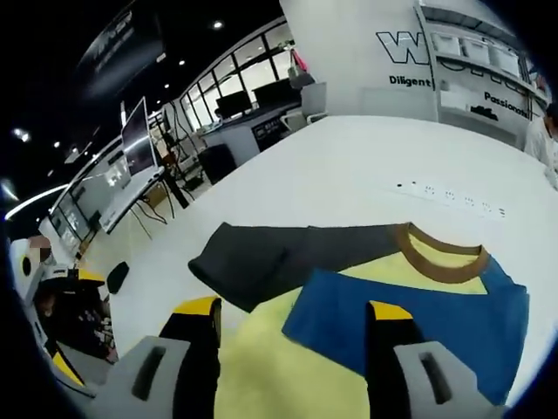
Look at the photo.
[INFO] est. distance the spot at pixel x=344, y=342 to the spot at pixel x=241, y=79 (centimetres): 458.0
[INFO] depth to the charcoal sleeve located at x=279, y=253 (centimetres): 24.9
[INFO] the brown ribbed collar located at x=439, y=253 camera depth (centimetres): 16.7
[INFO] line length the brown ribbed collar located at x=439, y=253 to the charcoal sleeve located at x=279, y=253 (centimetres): 21.5
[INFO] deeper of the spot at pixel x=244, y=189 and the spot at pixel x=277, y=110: spot at pixel x=277, y=110
